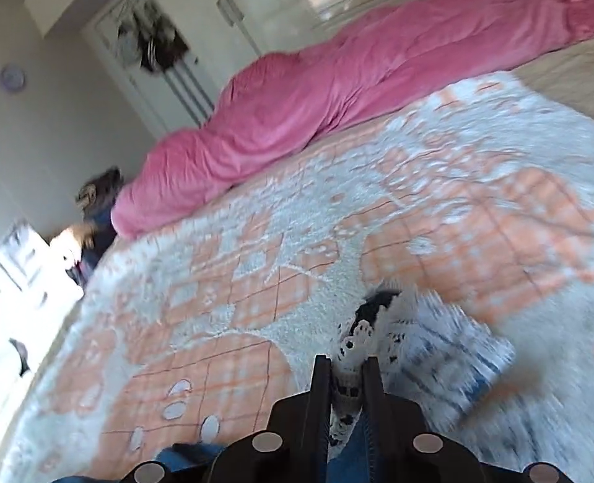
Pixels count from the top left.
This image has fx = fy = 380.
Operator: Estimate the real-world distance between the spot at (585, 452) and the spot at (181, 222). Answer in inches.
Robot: ~30.2 in
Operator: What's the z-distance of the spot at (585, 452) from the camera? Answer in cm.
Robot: ~11.9 cm
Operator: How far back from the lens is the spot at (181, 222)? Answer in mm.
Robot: ~772 mm
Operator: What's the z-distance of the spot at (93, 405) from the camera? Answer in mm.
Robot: ~445 mm
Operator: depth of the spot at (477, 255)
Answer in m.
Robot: ~0.275 m
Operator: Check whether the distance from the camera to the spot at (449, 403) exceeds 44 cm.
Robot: No
